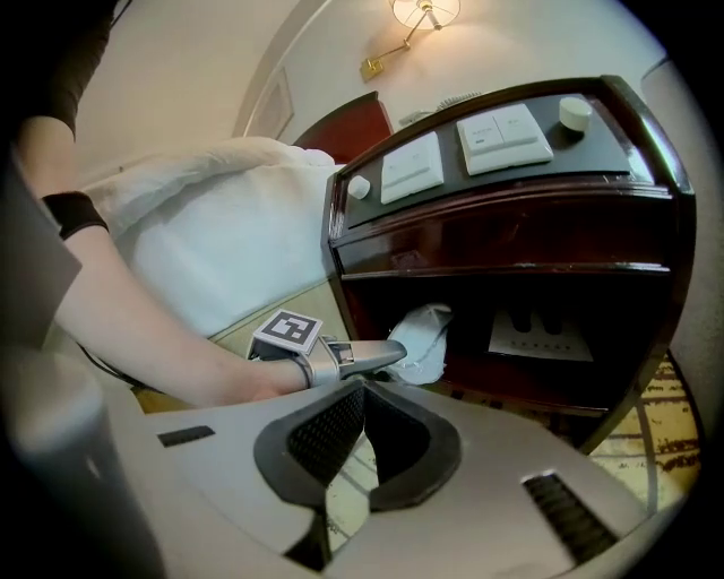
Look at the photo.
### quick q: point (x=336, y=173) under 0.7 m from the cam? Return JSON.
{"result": true}

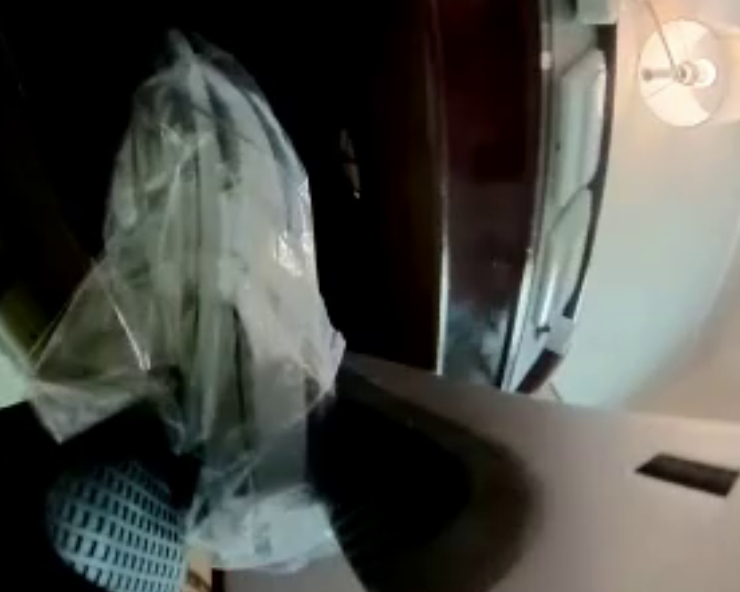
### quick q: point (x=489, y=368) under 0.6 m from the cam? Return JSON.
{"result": true}

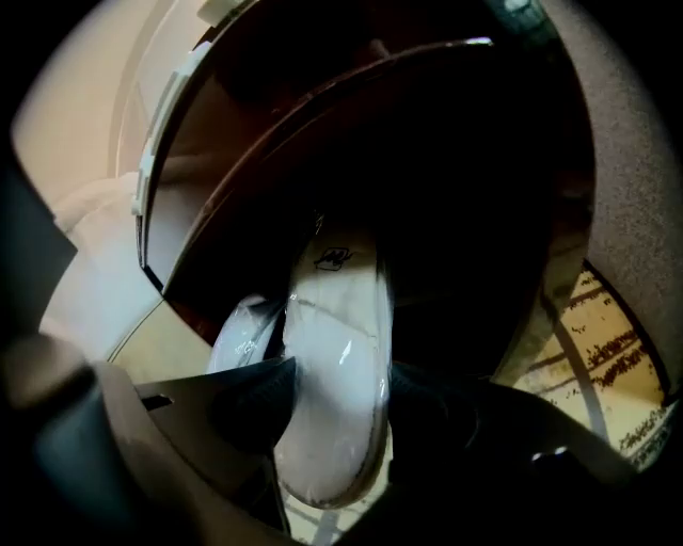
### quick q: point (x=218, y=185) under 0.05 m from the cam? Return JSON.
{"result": false}

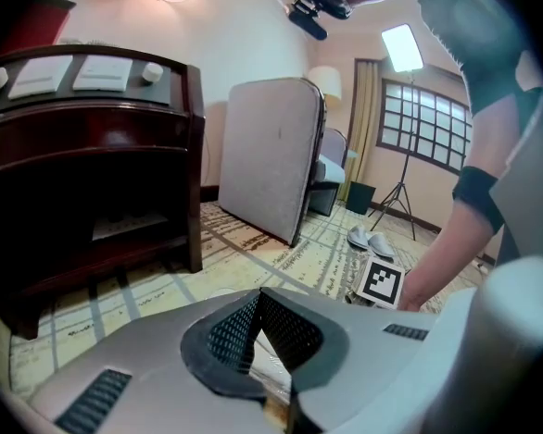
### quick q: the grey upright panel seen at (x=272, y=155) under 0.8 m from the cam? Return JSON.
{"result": true}

